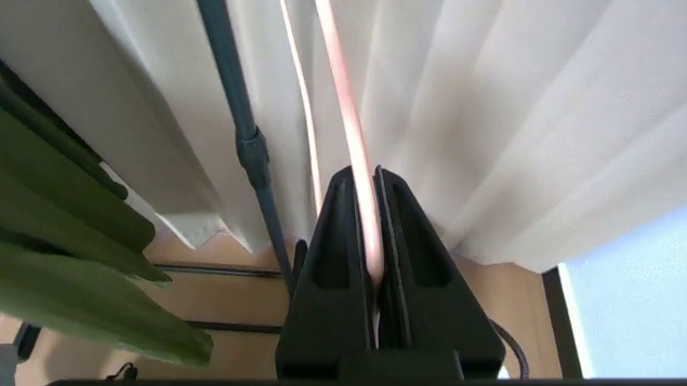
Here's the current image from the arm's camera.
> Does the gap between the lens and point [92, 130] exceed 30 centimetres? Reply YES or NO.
YES
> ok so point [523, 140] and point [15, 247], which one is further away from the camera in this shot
point [523, 140]
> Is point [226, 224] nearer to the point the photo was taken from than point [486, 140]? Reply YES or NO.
NO
